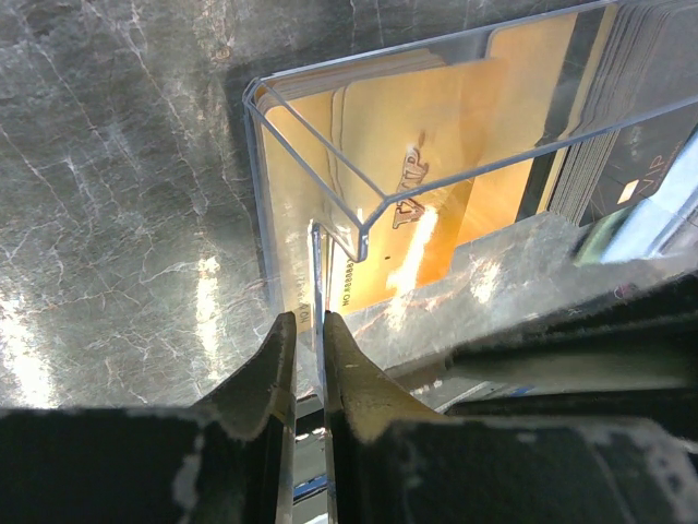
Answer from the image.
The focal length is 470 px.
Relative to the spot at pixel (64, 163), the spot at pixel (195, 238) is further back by 3.3 cm.
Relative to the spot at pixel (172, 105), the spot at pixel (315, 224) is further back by 3.6 cm.
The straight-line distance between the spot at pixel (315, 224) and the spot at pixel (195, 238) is 3.7 cm.
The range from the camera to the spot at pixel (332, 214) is 14.6 cm.
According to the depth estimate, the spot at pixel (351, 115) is 13.4 cm from the camera.
